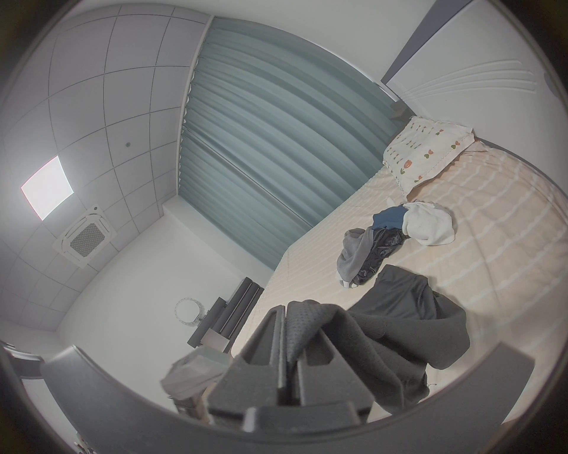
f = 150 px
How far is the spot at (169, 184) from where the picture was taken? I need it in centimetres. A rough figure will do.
260 cm
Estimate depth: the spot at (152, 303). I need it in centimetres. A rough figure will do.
216 cm
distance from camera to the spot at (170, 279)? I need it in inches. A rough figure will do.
100 in
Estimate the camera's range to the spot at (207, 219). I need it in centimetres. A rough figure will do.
315 cm
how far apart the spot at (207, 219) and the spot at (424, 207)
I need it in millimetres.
3477 mm
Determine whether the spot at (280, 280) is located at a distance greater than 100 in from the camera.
No
